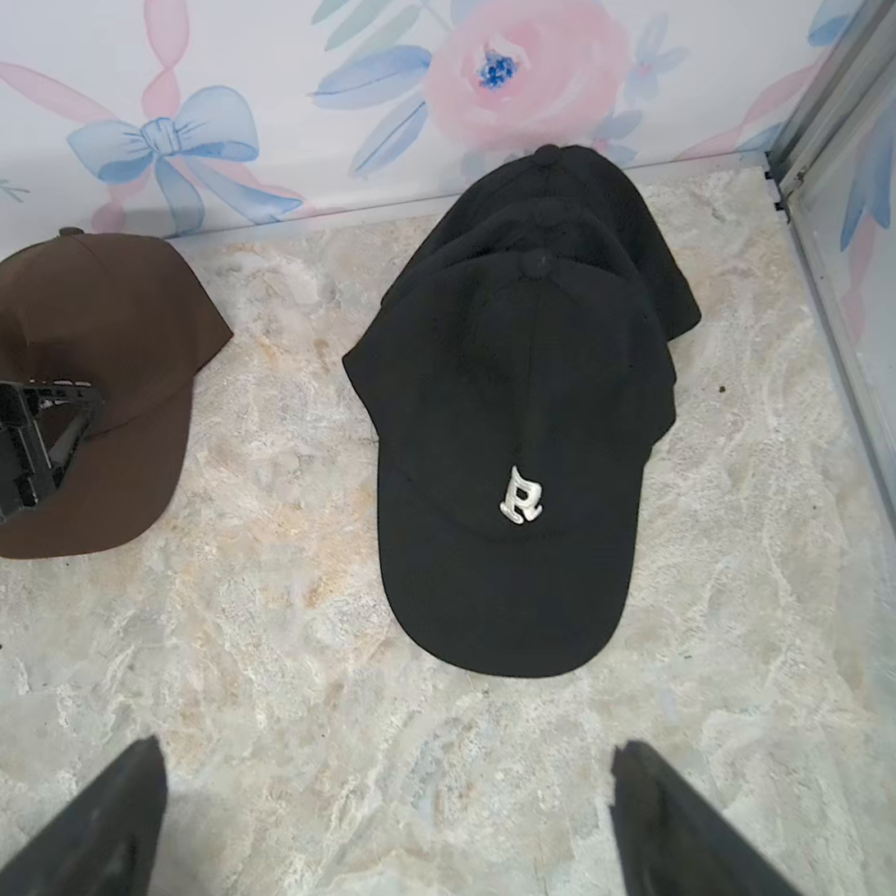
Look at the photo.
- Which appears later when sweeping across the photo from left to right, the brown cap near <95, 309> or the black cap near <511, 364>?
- the black cap
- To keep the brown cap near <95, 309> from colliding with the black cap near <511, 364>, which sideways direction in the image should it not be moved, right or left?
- right
